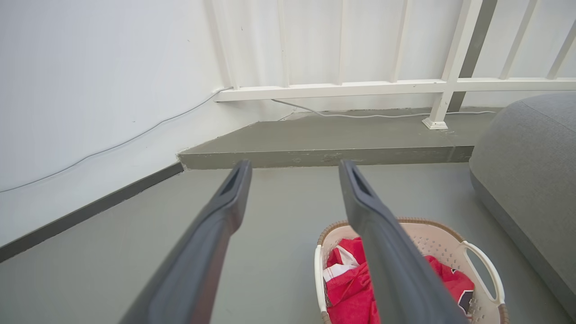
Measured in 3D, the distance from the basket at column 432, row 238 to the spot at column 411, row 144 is 40.0 centimetres.
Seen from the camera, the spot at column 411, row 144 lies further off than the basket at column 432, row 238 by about 31.5 centimetres.
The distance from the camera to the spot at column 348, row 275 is 40.0 centimetres.
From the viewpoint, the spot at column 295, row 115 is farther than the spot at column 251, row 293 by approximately 55.1 centimetres.
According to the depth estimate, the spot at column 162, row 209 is 68.6 centimetres from the camera.
